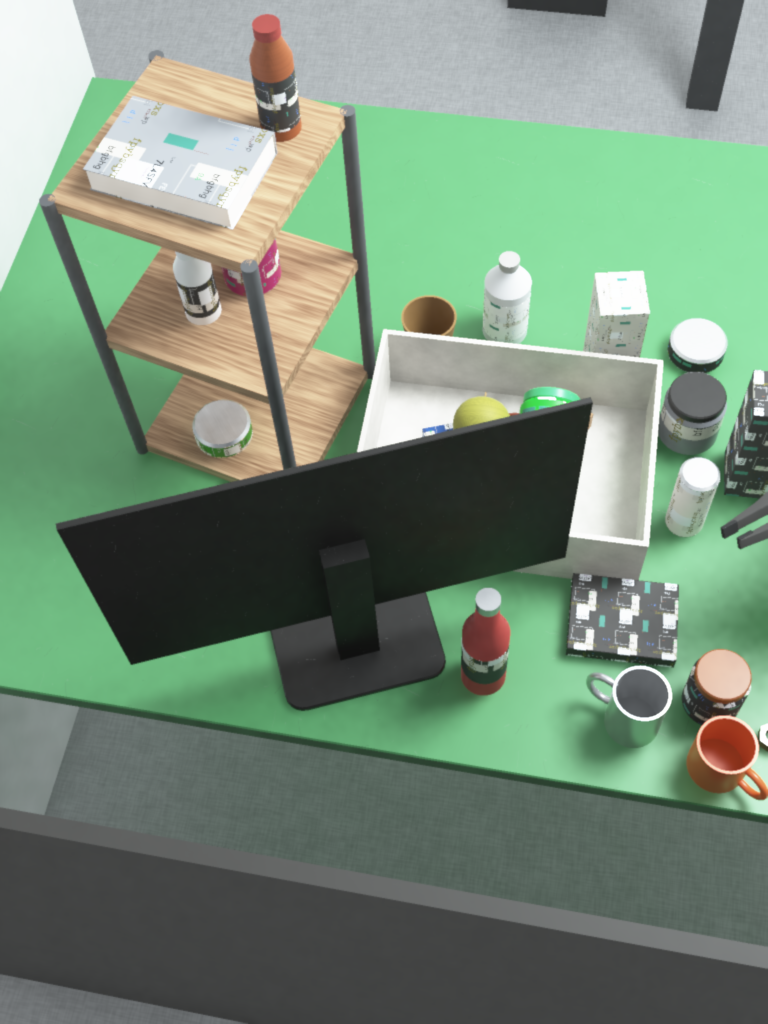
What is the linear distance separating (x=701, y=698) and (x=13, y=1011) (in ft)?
5.07

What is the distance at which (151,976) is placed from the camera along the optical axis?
205.7 cm

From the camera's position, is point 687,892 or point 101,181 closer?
point 101,181

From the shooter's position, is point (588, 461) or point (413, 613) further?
point (588, 461)

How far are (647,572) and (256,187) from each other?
29.65 inches

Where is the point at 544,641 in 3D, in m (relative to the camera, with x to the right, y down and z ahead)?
(0.217, 0.175, 1.714)

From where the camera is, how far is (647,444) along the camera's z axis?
1.79m

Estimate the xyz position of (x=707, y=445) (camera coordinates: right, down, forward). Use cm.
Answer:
(46.7, -9.6, 183.2)

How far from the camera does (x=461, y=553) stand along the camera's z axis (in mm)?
1581

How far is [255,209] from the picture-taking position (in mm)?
1419

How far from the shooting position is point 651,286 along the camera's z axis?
2007 millimetres

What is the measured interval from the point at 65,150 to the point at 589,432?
3.456 ft

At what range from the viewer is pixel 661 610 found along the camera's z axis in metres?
1.70

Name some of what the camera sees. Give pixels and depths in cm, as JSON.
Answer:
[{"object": "mug", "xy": [637, 700], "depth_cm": 166.3}]

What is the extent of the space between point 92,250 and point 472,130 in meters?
0.68

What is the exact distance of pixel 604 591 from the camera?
171.9 centimetres

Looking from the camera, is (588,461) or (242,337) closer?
(242,337)

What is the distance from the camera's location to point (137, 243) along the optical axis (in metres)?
2.10
